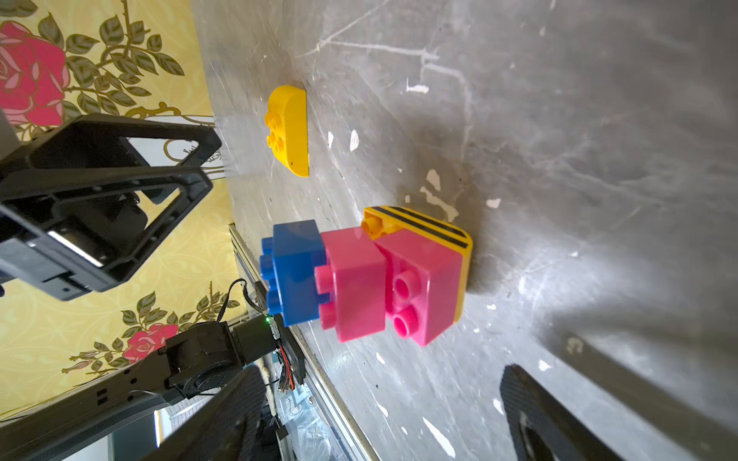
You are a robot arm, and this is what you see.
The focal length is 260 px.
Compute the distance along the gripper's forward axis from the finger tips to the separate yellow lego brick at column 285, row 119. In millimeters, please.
149 mm
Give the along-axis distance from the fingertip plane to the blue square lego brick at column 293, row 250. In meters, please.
0.023 m
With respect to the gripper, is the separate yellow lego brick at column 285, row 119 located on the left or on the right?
Left
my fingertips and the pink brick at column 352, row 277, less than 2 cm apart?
Nope
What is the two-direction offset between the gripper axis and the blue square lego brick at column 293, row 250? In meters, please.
0.033 m to the left / 0.038 m up
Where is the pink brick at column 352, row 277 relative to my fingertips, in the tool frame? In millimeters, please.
10 mm to the left / 33 mm up / 14 mm forward
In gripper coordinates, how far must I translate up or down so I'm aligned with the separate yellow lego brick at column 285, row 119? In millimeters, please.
71 mm up
